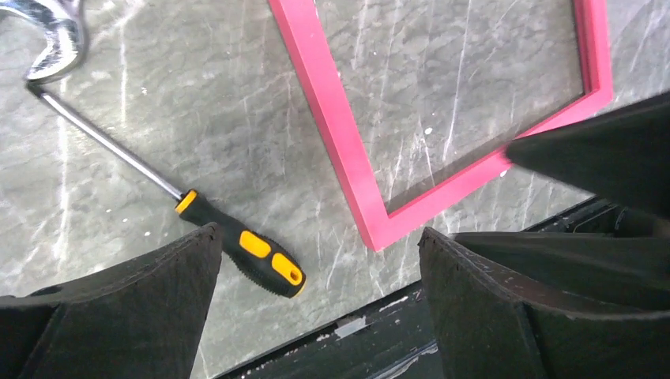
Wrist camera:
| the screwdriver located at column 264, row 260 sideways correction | left by 0.040 m |
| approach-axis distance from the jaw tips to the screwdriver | 0.025 m |
